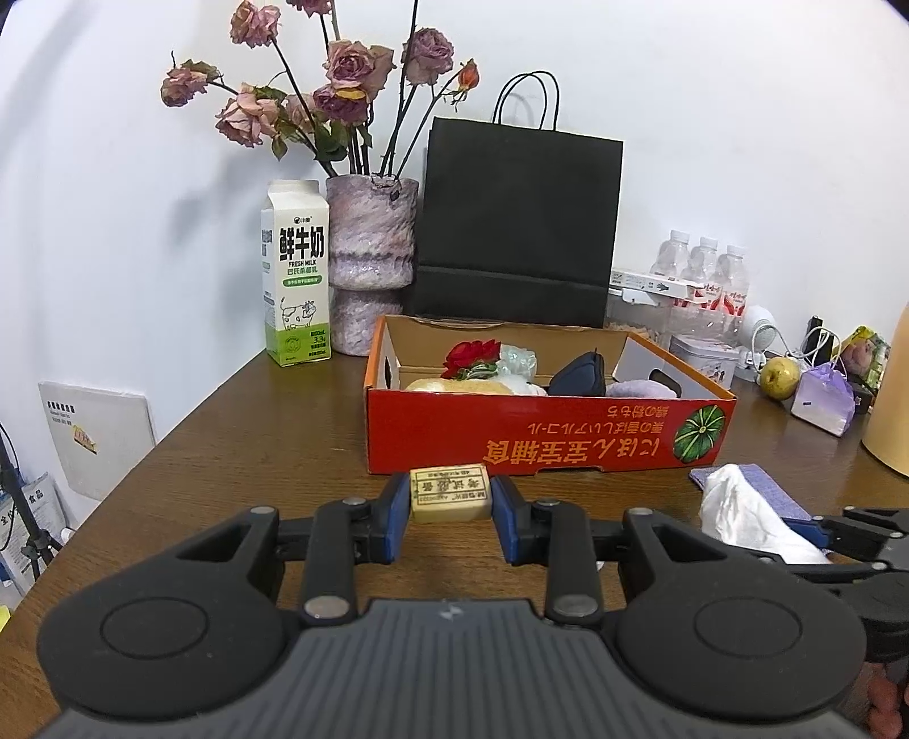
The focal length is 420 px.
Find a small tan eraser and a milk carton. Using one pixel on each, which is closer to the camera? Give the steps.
Small tan eraser: pixel (443, 493), depth ~ 14.2 cm
Milk carton: pixel (295, 214), depth ~ 44.5 cm
Comparison: 14.2 < 44.5
Answer: small tan eraser
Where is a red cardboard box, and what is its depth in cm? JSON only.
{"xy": [522, 435], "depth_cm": 30.5}
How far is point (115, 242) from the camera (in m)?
0.59
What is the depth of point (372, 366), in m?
0.32
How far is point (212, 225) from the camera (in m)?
0.59
